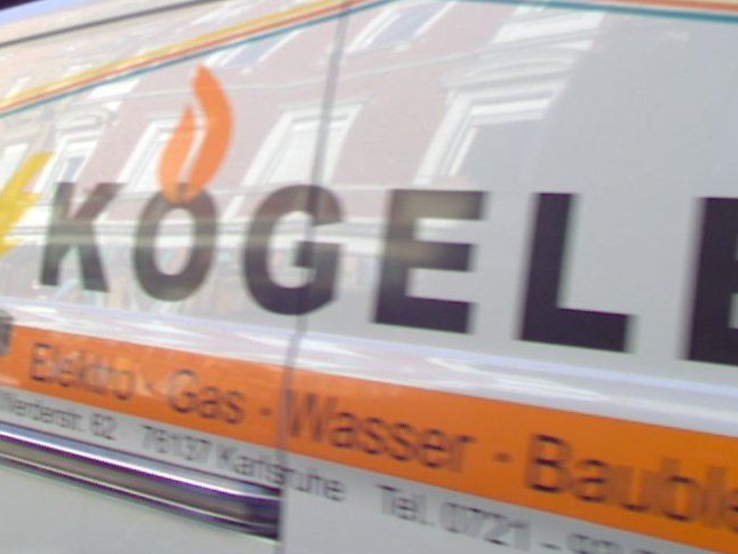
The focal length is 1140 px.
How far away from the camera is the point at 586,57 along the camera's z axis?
1372 millimetres

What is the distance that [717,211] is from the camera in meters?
1.25

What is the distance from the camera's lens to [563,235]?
1346 mm

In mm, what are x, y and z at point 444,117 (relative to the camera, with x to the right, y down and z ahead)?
(92, -195, 1443)

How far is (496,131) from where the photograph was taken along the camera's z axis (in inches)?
54.0

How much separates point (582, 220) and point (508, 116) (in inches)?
8.0

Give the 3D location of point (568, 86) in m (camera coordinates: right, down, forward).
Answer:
(0.19, -0.19, 1.16)

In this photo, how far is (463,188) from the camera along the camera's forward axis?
56.2 inches

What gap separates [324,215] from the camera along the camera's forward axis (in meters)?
1.38

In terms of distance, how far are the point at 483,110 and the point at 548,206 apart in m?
0.12

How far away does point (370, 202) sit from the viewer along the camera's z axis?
1483 mm

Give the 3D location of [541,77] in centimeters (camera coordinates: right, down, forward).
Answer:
(17, -20, 117)

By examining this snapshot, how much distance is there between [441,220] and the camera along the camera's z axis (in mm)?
1430

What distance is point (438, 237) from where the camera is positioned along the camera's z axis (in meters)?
1.43
